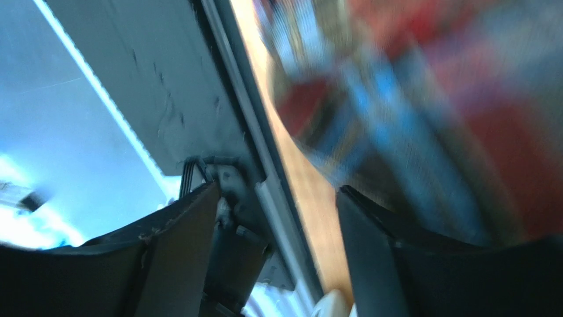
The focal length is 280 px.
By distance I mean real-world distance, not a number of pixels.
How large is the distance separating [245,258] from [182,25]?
0.19 m

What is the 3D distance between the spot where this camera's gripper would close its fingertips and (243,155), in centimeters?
8.1

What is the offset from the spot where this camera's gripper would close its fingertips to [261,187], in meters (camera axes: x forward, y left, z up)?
(0.092, 0.013, -0.008)

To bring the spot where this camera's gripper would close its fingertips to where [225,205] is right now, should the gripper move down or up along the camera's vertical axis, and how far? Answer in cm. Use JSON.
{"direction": "down", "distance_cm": 3.0}

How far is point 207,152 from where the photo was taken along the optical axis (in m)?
0.24

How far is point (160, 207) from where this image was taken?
343 millimetres

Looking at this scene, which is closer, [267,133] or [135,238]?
[135,238]

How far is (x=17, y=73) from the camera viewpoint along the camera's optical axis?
27.1cm

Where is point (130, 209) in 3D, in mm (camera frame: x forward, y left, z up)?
(384, 200, -70)

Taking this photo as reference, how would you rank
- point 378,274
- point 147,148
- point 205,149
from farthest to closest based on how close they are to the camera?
point 147,148 > point 205,149 > point 378,274

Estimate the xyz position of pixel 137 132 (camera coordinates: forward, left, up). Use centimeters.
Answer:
(25.5, 12.6, 2.2)

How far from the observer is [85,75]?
0.23 metres

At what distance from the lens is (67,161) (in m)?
0.36

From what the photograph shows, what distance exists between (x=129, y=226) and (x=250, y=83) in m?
0.12

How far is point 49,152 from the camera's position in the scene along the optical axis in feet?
1.20

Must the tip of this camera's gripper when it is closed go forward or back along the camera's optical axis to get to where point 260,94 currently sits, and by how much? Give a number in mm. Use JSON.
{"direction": "forward", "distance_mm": 32}

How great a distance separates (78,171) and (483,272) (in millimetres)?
439

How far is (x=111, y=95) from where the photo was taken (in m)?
0.23

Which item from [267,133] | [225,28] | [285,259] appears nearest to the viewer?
[225,28]

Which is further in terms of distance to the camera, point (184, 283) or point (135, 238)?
point (184, 283)

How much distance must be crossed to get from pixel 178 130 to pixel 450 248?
0.691ft

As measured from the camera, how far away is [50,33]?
21.5 cm

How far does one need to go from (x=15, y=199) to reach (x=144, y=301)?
645mm

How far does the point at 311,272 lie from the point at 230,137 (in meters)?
0.18

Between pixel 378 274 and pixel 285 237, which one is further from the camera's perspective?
pixel 285 237

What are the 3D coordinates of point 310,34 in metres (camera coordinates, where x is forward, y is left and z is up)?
(0.145, -0.017, 0.063)

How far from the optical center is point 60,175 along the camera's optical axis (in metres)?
0.41
